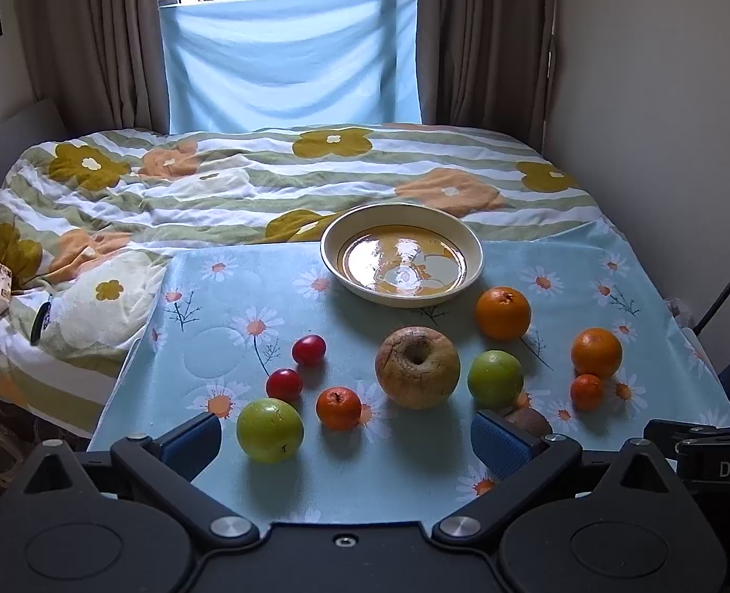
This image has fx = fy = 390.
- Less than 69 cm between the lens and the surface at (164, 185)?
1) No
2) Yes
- 1)
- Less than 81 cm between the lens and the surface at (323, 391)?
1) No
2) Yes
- 2)
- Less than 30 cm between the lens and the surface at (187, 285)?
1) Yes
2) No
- 2)
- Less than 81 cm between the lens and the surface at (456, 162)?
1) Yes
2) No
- 2)
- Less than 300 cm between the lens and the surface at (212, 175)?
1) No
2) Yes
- 2)
